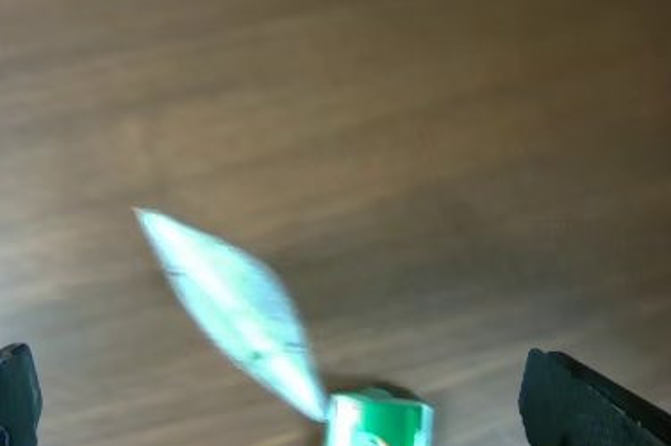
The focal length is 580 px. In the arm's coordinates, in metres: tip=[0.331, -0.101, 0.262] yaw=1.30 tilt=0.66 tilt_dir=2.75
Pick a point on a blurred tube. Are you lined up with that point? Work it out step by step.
Blurred tube: pixel (238, 311)
Where the gripper would land if lowered straight down: (251, 318)
Offset right in the image ≈ -0.008 m
Offset up in the image ≈ 0.004 m
Image right, in the arm's axes = (cos(yaw), sin(yaw)) = (cos(1.30), sin(1.30)) = (0.267, 0.964)
Image up, in the arm's axes = (-sin(yaw), cos(yaw)) = (-0.964, 0.267)
Move = offset right · image right + offset up · image up = -0.008 · (0.267, 0.964) + 0.004 · (-0.964, 0.267) = (-0.006, -0.007) m
Goal = tip + move = (0.331, -0.101) + (-0.006, -0.007) = (0.325, -0.108) m
Distance to move = √((-0.006)² + (-0.007)²) = 0.009 m
Lined up (within 0.02 m)? 0.009 < 0.02, so yes
